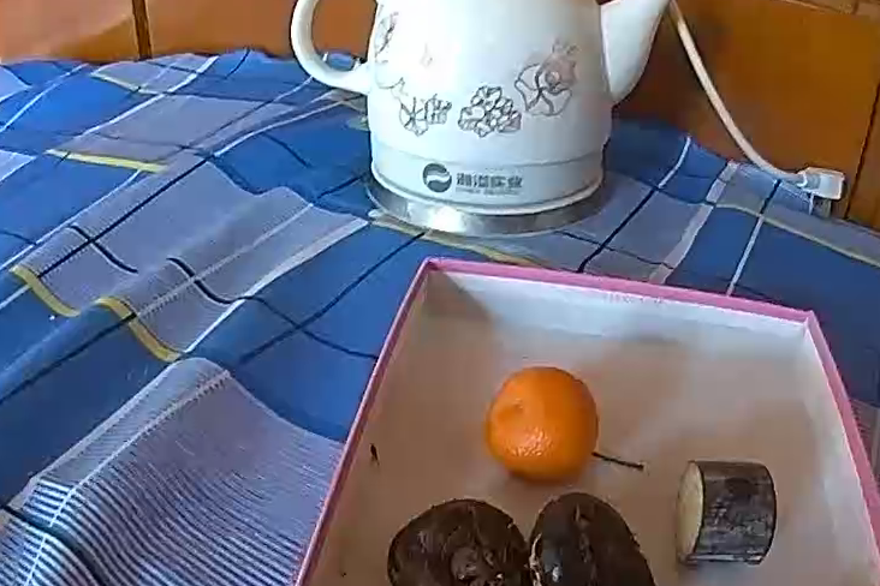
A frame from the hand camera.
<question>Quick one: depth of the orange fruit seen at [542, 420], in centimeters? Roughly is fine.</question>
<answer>Around 25 cm.</answer>
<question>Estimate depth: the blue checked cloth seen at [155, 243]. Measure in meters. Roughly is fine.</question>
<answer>Around 0.41 m.</answer>
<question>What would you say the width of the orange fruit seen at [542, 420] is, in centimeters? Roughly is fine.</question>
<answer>Around 4 cm.</answer>
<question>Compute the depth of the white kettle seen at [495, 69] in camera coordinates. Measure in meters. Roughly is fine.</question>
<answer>Around 0.36 m.</answer>
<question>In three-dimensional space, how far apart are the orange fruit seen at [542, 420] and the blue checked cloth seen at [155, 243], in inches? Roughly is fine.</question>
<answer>Around 11 in.</answer>
